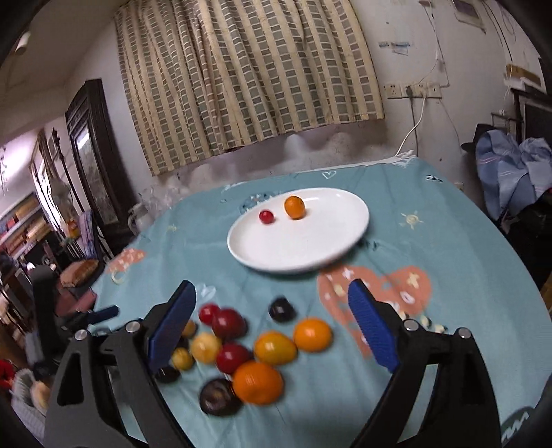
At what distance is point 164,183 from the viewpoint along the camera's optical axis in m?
1.385

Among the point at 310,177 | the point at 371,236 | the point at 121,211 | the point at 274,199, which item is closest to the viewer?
the point at 371,236

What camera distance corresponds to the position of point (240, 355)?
0.604 feet

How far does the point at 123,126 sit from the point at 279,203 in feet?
5.026

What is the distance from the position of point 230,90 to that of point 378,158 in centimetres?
82.7

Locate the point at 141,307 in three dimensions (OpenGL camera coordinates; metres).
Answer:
(-0.247, -0.154, -0.319)

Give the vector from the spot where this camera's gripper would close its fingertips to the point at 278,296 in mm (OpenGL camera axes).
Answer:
(6, -60, -148)

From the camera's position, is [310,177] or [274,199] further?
[310,177]

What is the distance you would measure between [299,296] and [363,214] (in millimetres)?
179

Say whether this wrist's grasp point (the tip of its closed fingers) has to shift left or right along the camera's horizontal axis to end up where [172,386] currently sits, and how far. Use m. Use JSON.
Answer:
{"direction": "left", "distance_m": 0.124}

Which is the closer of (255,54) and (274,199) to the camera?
(274,199)

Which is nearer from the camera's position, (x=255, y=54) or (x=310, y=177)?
(x=310, y=177)

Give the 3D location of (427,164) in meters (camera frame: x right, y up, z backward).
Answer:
(0.435, 0.171, -0.463)

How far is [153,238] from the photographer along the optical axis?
55.4 cm

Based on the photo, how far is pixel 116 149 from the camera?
128.9 cm

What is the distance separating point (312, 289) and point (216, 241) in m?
0.257

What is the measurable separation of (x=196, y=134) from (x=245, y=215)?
0.825 m

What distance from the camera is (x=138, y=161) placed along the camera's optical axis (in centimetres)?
133.4

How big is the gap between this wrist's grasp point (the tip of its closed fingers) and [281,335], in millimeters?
101

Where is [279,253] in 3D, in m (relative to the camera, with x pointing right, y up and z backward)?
(0.010, -0.047, -0.355)

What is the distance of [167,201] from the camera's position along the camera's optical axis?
1.240 m

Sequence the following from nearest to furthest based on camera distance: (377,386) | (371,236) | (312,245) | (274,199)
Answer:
(377,386), (371,236), (312,245), (274,199)

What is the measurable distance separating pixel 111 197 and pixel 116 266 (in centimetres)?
121.5

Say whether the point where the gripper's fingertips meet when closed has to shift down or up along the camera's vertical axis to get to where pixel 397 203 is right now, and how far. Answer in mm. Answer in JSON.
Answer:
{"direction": "up", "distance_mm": 78}

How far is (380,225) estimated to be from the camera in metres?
0.332

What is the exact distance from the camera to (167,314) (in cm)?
7.8

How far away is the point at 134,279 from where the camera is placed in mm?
400
